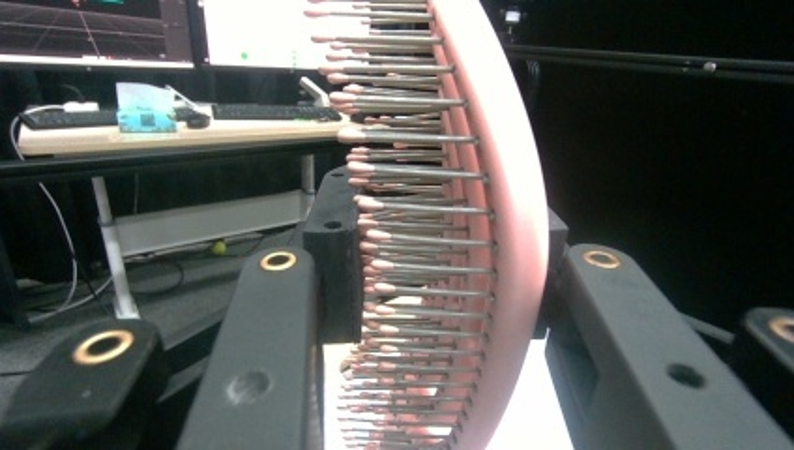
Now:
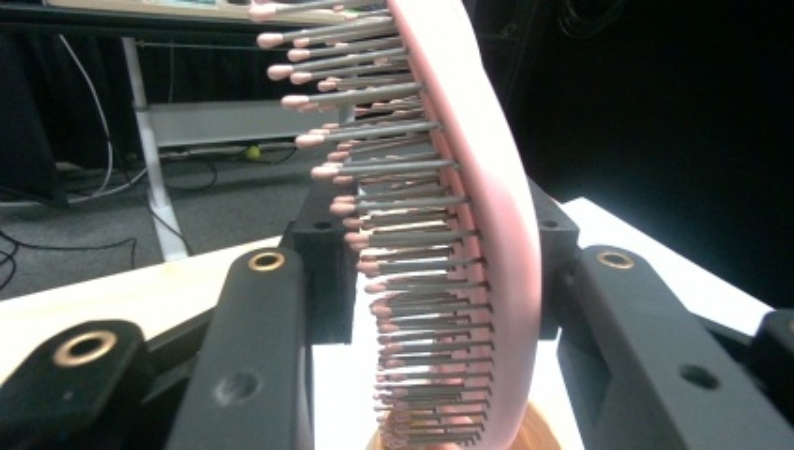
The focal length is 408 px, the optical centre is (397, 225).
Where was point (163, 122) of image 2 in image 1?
[128, 232]
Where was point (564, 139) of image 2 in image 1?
hidden
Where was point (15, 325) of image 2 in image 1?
out of view
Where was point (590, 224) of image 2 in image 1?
hidden
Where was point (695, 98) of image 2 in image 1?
[603, 174]
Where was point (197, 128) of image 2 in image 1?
[162, 234]
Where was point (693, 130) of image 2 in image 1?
[607, 200]
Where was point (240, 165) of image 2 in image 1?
[207, 262]
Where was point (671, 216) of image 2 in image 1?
hidden
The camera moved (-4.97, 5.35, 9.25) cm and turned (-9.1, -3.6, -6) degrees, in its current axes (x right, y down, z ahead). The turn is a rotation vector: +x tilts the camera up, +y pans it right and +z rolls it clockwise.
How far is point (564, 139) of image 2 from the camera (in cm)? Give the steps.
Same point in image 1: hidden, so can't triangulate
Estimated depth ≈ 131.6 cm
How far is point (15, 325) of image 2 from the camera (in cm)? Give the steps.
Same point in image 1: out of view, so can't triangulate
Estimated depth ≈ 27.7 cm
